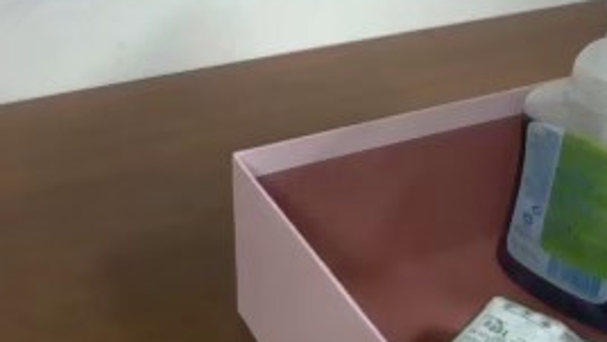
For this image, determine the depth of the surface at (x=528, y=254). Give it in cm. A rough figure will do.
Around 38 centimetres
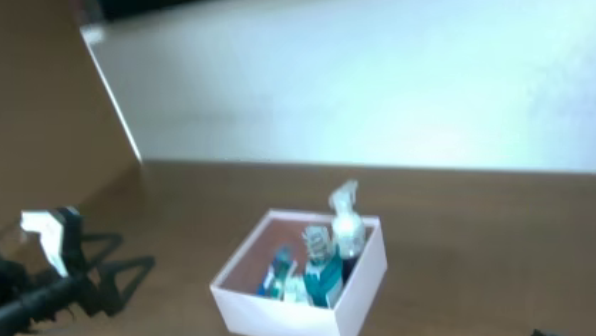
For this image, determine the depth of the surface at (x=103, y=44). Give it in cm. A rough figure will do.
Around 122 centimetres
